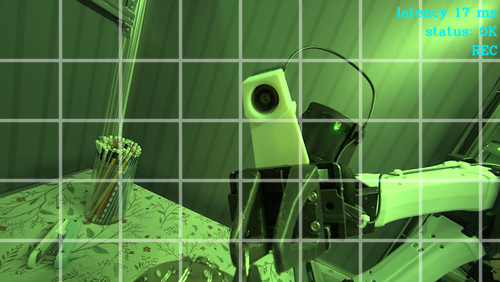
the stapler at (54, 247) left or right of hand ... left
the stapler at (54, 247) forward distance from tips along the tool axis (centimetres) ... 20.1
